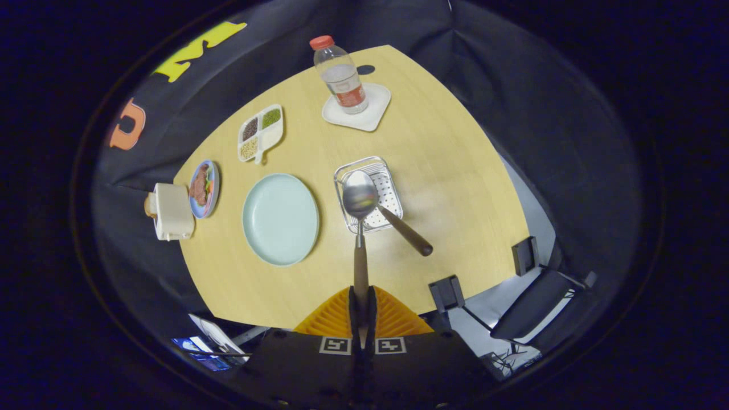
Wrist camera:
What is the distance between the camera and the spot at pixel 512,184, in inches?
10.5 inches
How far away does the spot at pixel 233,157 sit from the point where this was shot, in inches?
16.4 inches
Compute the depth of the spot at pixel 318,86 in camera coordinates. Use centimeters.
37.6 centimeters
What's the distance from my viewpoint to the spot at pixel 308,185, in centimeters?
35.3 centimeters
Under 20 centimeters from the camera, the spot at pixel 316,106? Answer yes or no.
No
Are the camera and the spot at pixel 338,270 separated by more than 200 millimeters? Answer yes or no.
Yes
